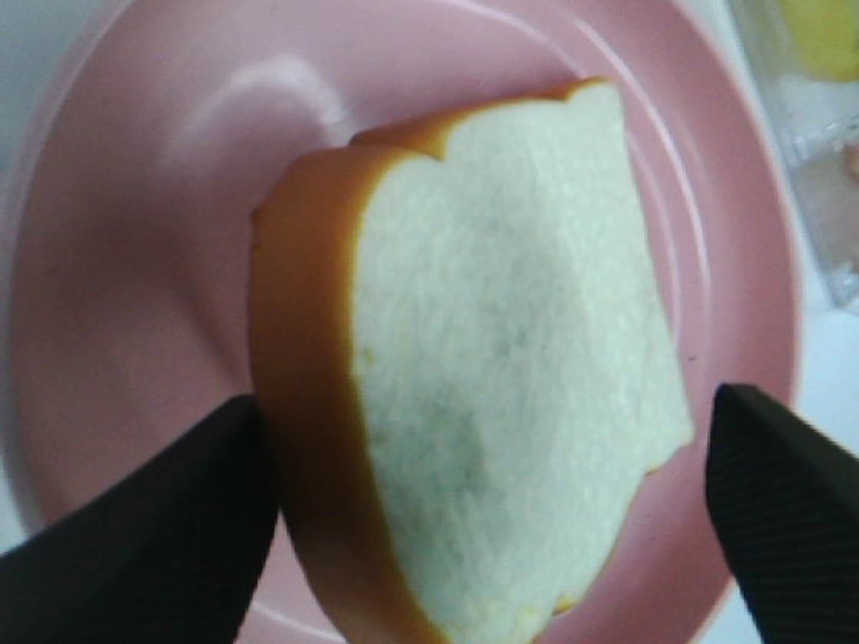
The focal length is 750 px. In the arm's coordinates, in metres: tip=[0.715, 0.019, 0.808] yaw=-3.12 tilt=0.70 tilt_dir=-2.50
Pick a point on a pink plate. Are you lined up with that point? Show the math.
Pink plate: at (284, 31)
Spot straight below the gripper: (318, 383)
Offset right in the image ~ -0.009 m
Offset up in the image ~ 0.080 m
Image right, in the arm's axes = (cos(yaw), sin(yaw)) = (cos(-3.12), sin(-3.12)) = (-1.000, -0.022)
Image up, in the arm's axes = (-sin(yaw), cos(yaw)) = (0.022, -1.000)
Move = offset right * image right + offset up * image up = -0.009 * (-1.000, -0.022) + 0.080 * (0.022, -1.000) = (0.011, -0.080) m
New position = tip + move = (0.715, 0.019) + (0.011, -0.080) = (0.726, -0.061) m
Distance to move = sqrt(0.011**2 + (-0.080)**2) = 0.081 m
Lined up (within 0.02 m)? 0.081 >= 0.02, so no
